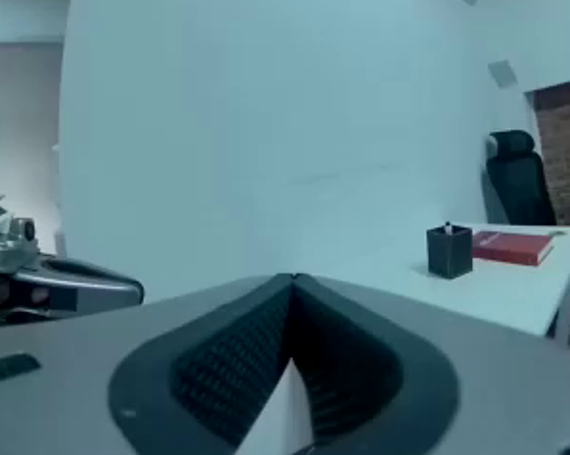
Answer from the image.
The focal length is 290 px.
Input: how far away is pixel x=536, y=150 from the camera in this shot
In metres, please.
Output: 1.637 m
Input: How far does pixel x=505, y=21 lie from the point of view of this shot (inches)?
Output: 55.7 in
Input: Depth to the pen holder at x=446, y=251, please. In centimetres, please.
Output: 69.6 cm
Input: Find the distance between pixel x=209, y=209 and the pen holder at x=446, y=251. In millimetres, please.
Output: 612 mm
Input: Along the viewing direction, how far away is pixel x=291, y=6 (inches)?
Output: 30.4 in
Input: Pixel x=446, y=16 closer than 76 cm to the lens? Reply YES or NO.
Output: NO
